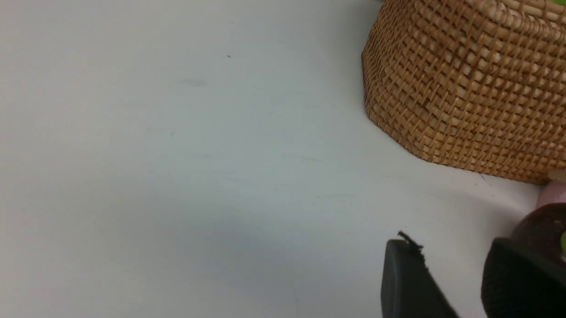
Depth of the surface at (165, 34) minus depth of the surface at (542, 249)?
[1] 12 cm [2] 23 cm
[1] 12 cm
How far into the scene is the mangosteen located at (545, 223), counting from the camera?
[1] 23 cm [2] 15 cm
[1] 23 cm
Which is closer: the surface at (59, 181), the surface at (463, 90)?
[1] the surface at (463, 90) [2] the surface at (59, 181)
[2] the surface at (59, 181)
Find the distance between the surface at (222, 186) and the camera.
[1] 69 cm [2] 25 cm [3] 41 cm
[2] 25 cm
